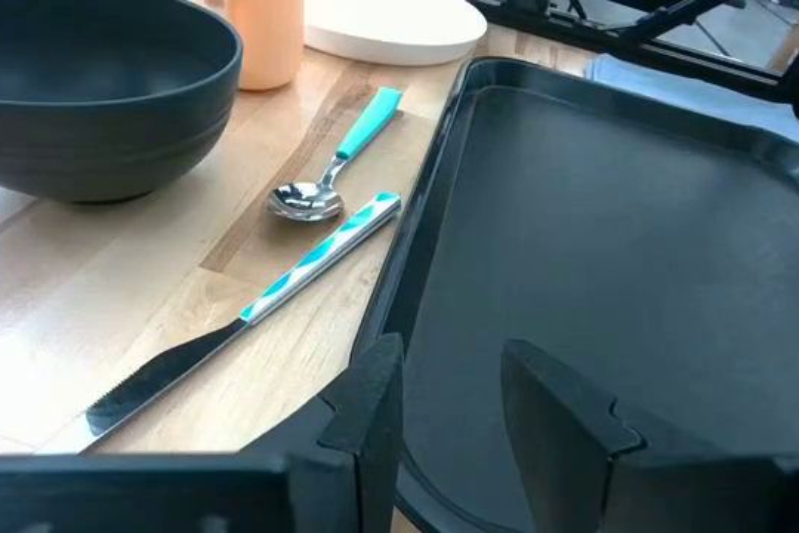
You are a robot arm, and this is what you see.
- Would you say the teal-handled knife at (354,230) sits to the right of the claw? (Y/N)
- N
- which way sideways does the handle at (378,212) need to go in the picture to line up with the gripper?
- right
